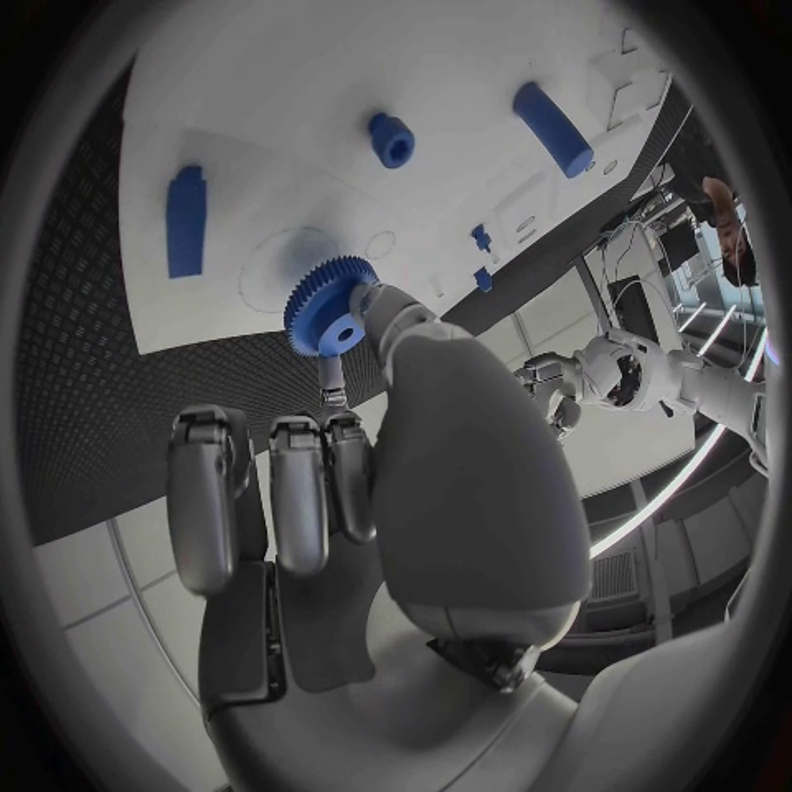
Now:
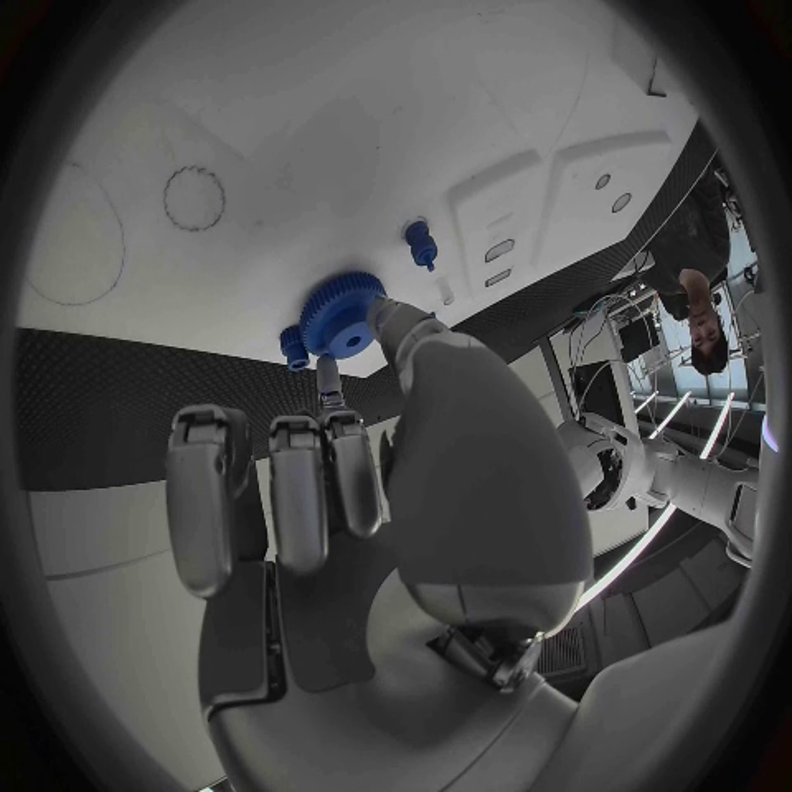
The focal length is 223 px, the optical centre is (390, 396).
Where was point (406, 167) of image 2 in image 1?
[474, 207]
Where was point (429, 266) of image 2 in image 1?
[487, 249]
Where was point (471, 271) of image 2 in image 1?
[508, 239]
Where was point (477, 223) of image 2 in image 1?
[511, 218]
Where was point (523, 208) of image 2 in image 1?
[538, 200]
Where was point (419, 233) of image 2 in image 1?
[480, 233]
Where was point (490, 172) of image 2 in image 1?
[516, 192]
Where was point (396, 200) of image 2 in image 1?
[468, 221]
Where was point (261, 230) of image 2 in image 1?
[404, 252]
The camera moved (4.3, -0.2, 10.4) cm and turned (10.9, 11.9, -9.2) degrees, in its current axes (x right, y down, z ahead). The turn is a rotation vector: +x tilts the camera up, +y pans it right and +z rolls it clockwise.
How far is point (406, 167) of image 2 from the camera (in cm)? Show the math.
In image 1: (474, 207)
Lens distortion: too large to triangulate
Estimated depth: about 7.6 cm
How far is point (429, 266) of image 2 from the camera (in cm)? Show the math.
In image 1: (487, 249)
Lens distortion: too large to triangulate
Estimated depth: about 11.3 cm
